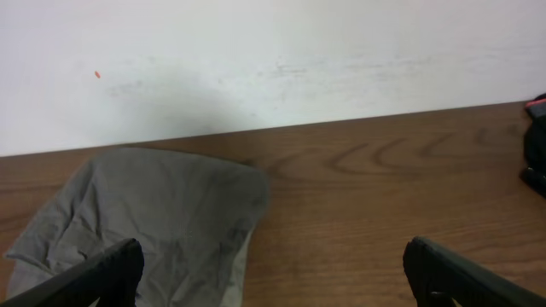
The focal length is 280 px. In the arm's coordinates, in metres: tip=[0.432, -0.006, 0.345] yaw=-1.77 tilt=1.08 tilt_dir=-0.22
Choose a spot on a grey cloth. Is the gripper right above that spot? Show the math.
Grey cloth: pixel (179, 200)
Where the gripper would land: below the picture
Error right in the picture ≈ -0.123 m
Error up in the picture ≈ 0.151 m
Picture right, in the arm's axes = (cos(yaw), sin(yaw)) = (cos(-1.77), sin(-1.77)) = (-0.198, -0.980)
Picture up, in the arm's axes = (-sin(yaw), cos(yaw)) = (0.980, -0.198)
Move = error right * picture right + error up * picture up = -0.123 * (-0.198, -0.980) + 0.151 * (0.980, -0.198) = (0.172, 0.091) m
Target = tip + move = (0.432, -0.006) + (0.172, 0.091) = (0.604, 0.085) m
Length of the move = sqrt(0.172^2 + 0.091^2) = 0.195 m
Lined up (within 0.02 m)? 0.195 >= 0.02, so no
